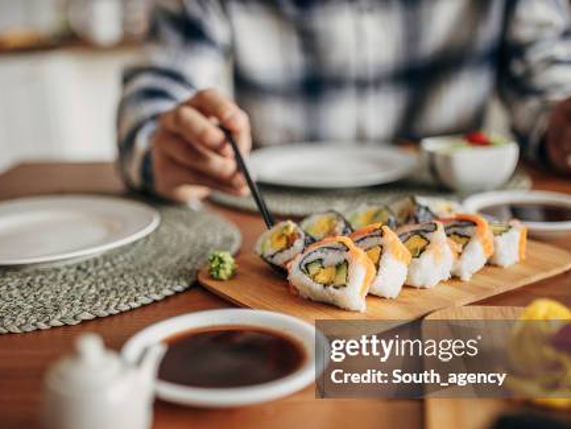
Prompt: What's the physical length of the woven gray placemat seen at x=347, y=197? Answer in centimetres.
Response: Estimated 31.5 cm.

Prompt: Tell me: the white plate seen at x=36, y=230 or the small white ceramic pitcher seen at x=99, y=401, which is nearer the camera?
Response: The small white ceramic pitcher is closer to the camera.

